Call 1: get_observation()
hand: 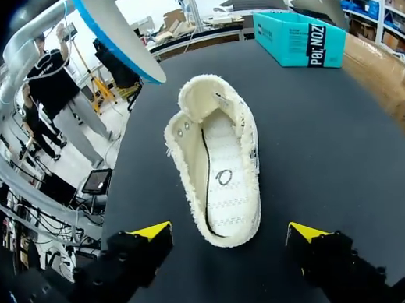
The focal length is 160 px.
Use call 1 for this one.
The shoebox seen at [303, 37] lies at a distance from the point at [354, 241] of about 479 millimetres.
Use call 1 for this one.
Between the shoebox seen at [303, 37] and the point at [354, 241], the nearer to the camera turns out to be the point at [354, 241].
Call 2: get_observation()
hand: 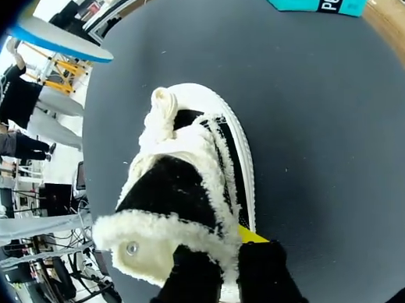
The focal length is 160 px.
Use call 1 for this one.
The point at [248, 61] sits 458 millimetres from the camera.
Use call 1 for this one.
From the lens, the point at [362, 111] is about 229 millimetres away.
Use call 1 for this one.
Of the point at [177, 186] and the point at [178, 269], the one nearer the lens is the point at [178, 269].
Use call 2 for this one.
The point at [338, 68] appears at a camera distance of 150 millimetres.
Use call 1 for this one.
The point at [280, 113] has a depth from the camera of 284 millimetres.
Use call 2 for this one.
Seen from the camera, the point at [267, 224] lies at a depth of 152 millimetres.
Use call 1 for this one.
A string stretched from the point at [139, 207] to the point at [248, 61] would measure 504 millimetres.
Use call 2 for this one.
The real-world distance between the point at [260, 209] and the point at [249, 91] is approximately 138 millimetres.
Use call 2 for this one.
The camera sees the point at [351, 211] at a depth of 119 millimetres.
